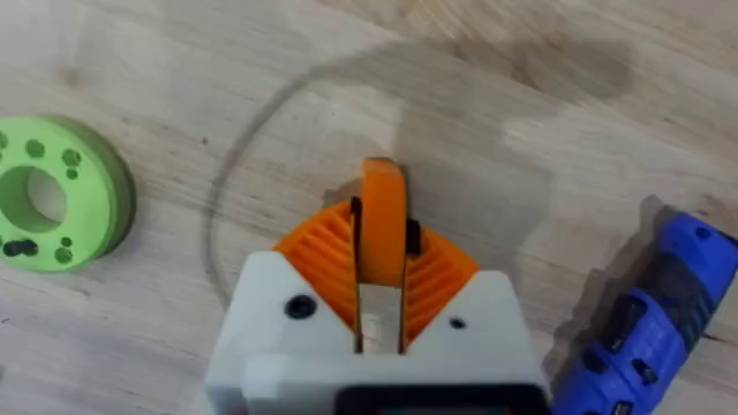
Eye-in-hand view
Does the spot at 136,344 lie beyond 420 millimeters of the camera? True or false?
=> False
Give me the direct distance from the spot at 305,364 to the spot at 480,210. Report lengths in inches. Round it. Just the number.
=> 6
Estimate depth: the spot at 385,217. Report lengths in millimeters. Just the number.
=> 182
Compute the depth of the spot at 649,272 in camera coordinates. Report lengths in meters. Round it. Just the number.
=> 0.24
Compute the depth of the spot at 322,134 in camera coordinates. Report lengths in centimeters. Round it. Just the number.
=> 24
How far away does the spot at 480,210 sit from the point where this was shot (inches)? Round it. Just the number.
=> 10
